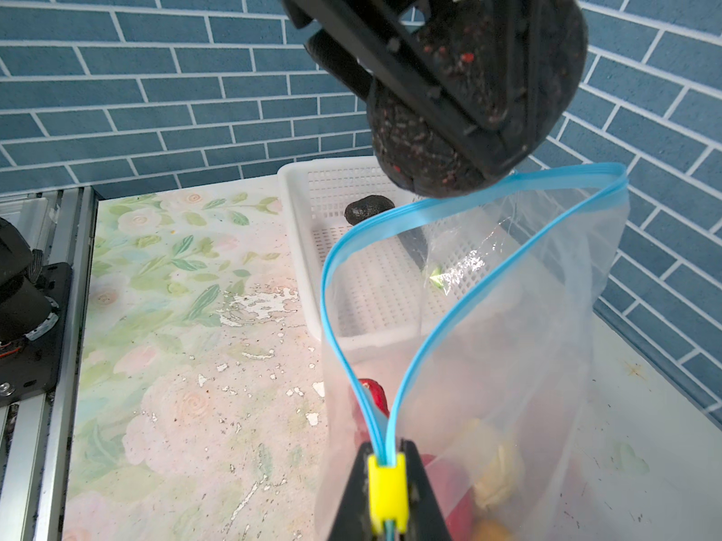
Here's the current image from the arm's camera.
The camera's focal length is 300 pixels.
Which is the far one, point (45, 244) or point (719, 138)? Answer in a sentence.
Answer:
My answer is point (45, 244).
I want to know how far point (565, 492) is from the camera. No need to be exact. Tell me briefly.
Answer:
Looks like 307 millimetres.
Looking at this photo, what's the depth of point (628, 369)? No need to be exact. Answer in a sentence.
Answer:
That's 414 millimetres.
How far off is point (288, 431) from whoever took this picture? No need to be exact. Answer in a sentence.
Answer:
The depth is 339 millimetres.
Identify the one closer to the camera: point (203, 152) or point (704, 248). Answer in a sentence.
Answer:
Pretty sure it's point (704, 248).
